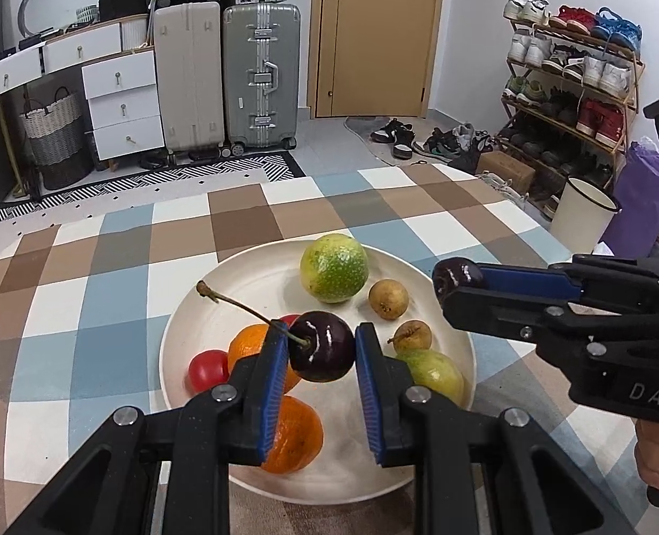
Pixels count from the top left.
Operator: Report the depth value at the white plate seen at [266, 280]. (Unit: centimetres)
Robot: 34.6
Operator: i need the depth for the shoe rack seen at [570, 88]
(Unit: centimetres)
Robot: 139.9
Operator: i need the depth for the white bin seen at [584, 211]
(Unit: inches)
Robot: 47.0
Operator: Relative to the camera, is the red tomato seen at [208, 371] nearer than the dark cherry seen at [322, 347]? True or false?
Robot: false
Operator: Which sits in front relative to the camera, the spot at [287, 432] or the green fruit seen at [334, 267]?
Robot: spot at [287, 432]
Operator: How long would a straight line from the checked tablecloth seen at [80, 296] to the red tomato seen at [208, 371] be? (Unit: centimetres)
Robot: 22.7
